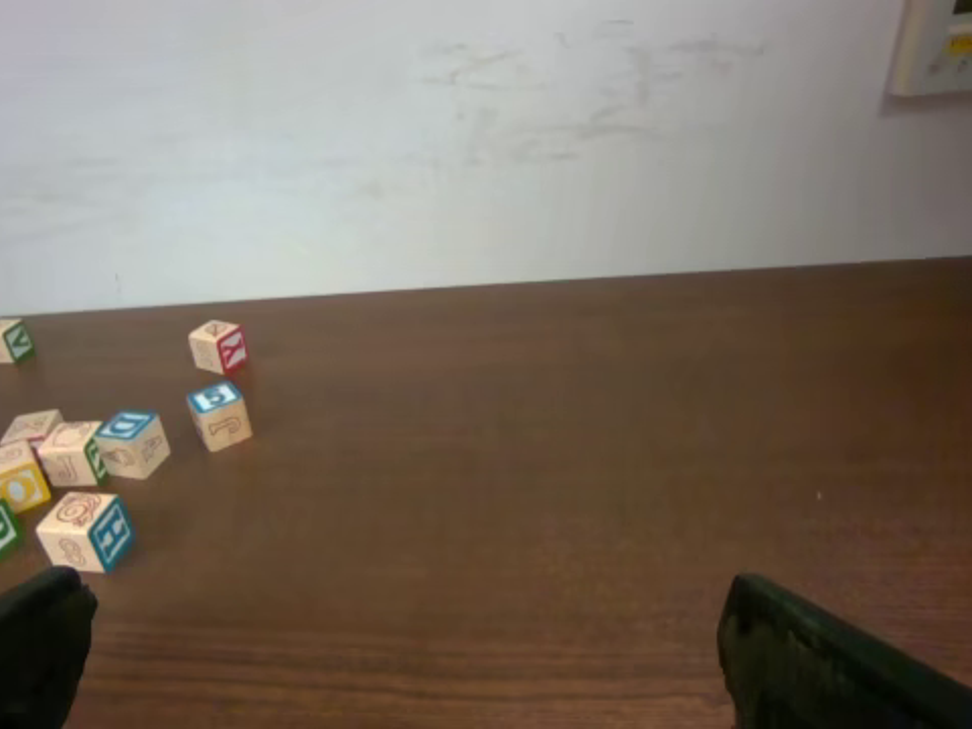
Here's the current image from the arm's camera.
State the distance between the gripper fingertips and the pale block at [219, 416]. roughly 13.8 in
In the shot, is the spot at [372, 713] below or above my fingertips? below
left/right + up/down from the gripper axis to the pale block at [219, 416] 4.7 in left and 5.4 in down
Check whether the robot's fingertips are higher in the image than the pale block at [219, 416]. no
